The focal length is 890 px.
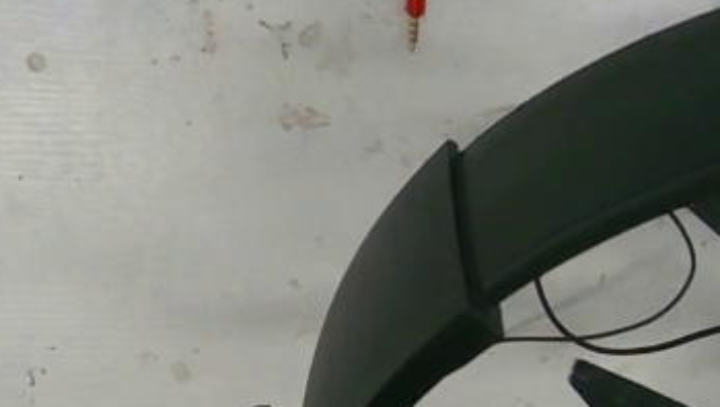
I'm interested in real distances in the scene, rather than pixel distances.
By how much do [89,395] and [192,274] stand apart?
71mm

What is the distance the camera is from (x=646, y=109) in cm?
8.0

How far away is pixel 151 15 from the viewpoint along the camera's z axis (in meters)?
0.325

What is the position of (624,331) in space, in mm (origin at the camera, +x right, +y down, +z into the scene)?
(141, 69, 473)

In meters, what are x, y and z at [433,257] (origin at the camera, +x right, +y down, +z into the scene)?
(0.007, 0.005, 0.087)

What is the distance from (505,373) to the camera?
1.498 feet

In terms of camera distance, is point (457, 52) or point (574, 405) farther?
point (574, 405)

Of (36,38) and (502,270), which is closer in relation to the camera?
(502,270)

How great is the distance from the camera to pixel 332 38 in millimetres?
353

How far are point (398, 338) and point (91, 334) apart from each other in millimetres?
304

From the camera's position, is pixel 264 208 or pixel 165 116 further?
pixel 264 208

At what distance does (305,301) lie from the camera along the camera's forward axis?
1.300ft

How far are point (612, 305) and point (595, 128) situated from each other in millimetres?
402

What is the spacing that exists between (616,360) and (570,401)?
0.033m

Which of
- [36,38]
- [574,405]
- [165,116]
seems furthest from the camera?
[574,405]

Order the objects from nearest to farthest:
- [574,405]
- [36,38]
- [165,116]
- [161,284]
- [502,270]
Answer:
[502,270] < [36,38] < [165,116] < [161,284] < [574,405]

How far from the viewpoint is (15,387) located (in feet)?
1.186

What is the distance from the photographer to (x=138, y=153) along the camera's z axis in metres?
0.342

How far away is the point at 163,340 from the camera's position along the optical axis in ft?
1.239

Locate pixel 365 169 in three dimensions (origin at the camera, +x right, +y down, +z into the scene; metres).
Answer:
(0.002, -0.013, 0.380)

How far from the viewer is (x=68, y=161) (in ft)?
1.097

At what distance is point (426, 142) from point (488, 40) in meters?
0.048

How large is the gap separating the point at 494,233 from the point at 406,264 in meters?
0.013
